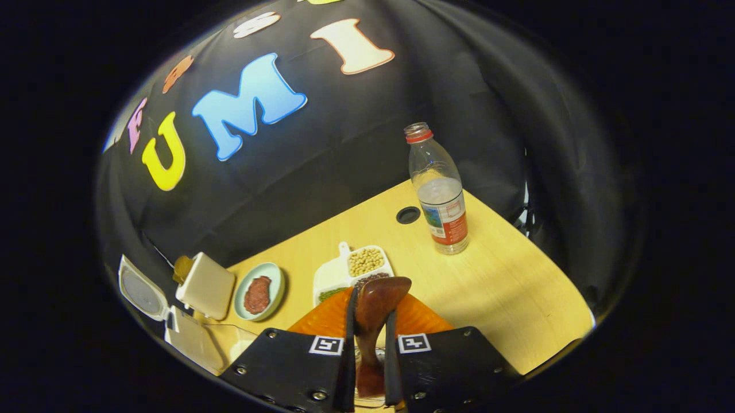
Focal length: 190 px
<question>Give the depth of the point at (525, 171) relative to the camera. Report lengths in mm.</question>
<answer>402</answer>
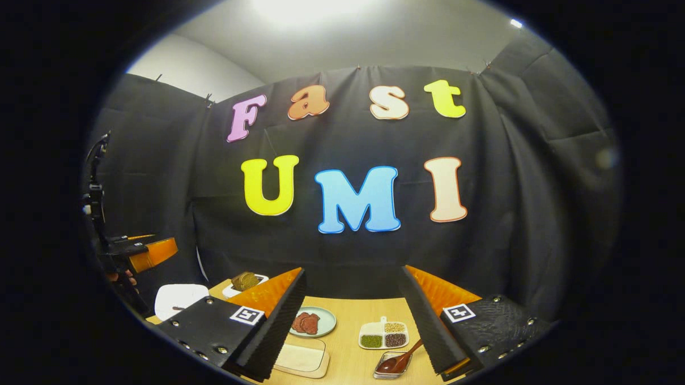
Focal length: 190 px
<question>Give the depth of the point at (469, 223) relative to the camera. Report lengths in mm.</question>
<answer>625</answer>
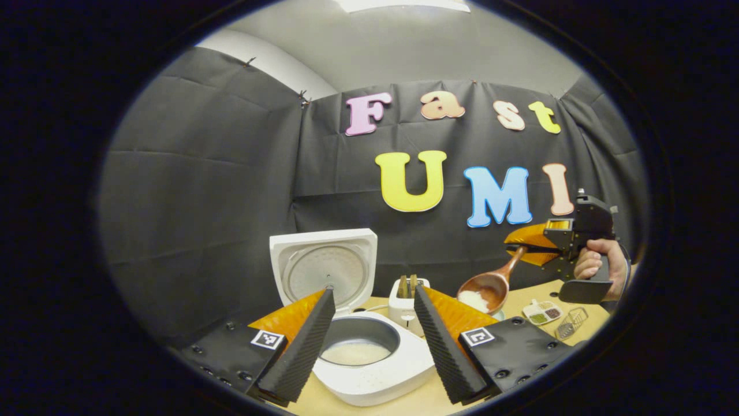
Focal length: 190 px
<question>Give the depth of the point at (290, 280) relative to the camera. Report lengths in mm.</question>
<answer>362</answer>
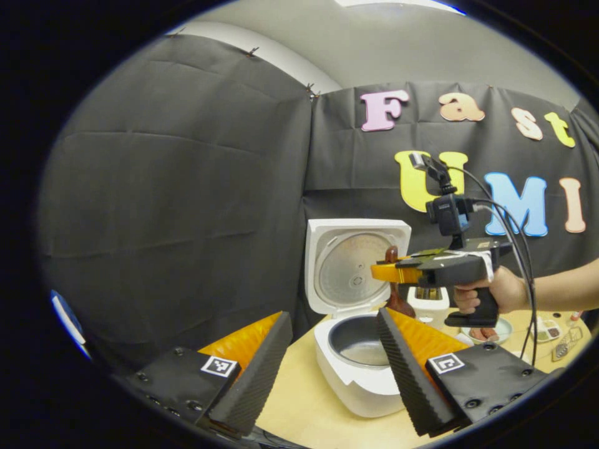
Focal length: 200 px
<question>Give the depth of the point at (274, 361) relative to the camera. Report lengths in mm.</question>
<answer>97</answer>
